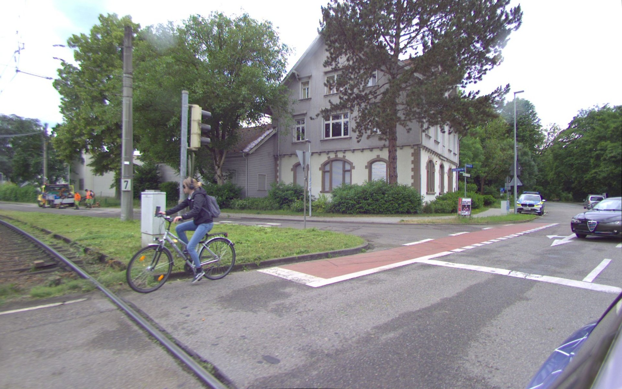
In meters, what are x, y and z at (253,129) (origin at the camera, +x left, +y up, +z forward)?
(5.21, 5.75, 31.43)

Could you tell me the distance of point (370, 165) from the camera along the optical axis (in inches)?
976

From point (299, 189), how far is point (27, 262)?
17285 millimetres

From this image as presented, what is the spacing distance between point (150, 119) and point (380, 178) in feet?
60.2

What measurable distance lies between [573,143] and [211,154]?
89.7m

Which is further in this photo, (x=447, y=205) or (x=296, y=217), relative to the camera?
(x=447, y=205)

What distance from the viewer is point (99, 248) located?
831 cm

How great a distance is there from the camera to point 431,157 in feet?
83.6

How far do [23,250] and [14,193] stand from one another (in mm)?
52751

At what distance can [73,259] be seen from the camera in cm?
806

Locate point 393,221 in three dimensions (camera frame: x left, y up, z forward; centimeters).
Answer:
(-441, -152, 1642)

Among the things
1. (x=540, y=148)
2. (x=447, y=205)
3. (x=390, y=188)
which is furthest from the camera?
(x=540, y=148)

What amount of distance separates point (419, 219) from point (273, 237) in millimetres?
10134

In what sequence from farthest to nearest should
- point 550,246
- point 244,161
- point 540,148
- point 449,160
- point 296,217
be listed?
point 540,148 > point 449,160 > point 244,161 > point 296,217 > point 550,246

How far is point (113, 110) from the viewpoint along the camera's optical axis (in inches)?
870

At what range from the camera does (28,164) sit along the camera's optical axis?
163 ft

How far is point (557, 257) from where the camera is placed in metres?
7.43

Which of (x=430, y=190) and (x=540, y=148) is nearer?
(x=430, y=190)

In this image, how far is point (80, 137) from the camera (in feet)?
117

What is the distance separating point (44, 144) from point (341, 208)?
42.8 m

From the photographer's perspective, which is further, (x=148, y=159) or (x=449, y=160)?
(x=449, y=160)

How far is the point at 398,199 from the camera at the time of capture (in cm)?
1993

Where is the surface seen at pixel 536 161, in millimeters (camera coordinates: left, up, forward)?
(-45263, 5608, 63289)
